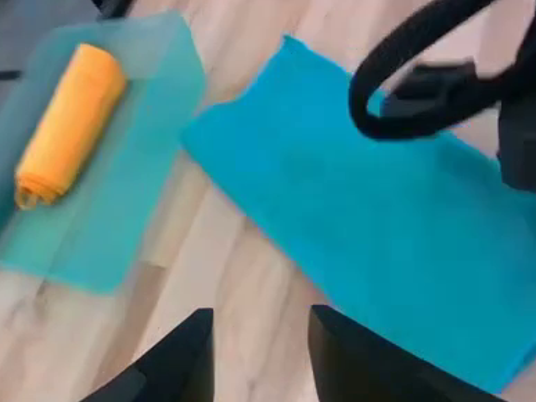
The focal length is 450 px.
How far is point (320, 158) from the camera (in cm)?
34.2
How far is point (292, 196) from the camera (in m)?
0.339
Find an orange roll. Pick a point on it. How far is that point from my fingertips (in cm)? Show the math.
Where the fingertips would meet: at (258, 326), depth ~ 11.0 cm
Orange roll: at (92, 85), depth ~ 45.3 cm
Forward = object depth - fingertip depth = 45.3 - 11.0 = 34.3 cm
Right of the fingertips ~ -13.7 cm
Down from the fingertips ~ -18.4 cm
Total distance = sqrt(forward**2 + right**2 + down**2) = sqrt(34.3**2 + (-13.7)**2 + (-18.4)**2) = 41.3 cm
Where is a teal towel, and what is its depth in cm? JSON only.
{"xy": [421, 243], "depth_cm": 28.2}
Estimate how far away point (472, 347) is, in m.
0.246
